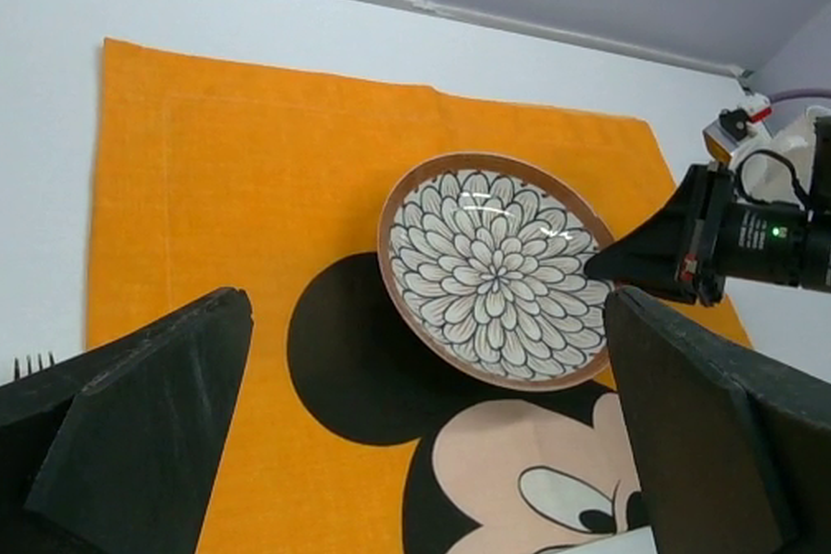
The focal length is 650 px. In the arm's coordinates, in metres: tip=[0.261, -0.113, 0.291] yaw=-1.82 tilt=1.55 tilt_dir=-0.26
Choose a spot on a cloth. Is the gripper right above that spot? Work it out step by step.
Cloth: pixel (248, 177)
Going straight down, the gripper lands at: (242, 540)
Error right in the picture ~ -0.045 m
Error up in the picture ~ 0.249 m
Picture right, in the arm's axes = (cos(yaw), sin(yaw)) = (cos(-1.82), sin(-1.82)) = (-0.247, -0.969)
Picture up, in the arm's axes = (-sin(yaw), cos(yaw)) = (0.969, -0.247)
Move = error right * picture right + error up * picture up = -0.045 * (-0.247, -0.969) + 0.249 * (0.969, -0.247) = (0.252, -0.018) m
New position = tip + move = (0.261, -0.113) + (0.252, -0.018) = (0.513, -0.131) m
Length of the move = sqrt(0.252**2 + (-0.018)**2) = 0.253 m
Lined up (within 0.02 m)? 0.253 >= 0.02, so no
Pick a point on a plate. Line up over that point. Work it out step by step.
Plate: pixel (487, 239)
Going straight down, the gripper lands at: (242, 540)
Error right in the picture ~ 0.149 m
Error up in the picture ~ 0.236 m
Picture right, in the arm's axes = (cos(yaw), sin(yaw)) = (cos(-1.82), sin(-1.82)) = (-0.247, -0.969)
Picture up, in the arm's axes = (-sin(yaw), cos(yaw)) = (0.969, -0.247)
Move = error right * picture right + error up * picture up = 0.149 * (-0.247, -0.969) + 0.236 * (0.969, -0.247) = (0.192, -0.203) m
New position = tip + move = (0.261, -0.113) + (0.192, -0.203) = (0.453, -0.316) m
Length of the move = sqrt(0.192**2 + (-0.203)**2) = 0.279 m
Lined up before moving (within 0.02 m)? 0.279 >= 0.02, so no
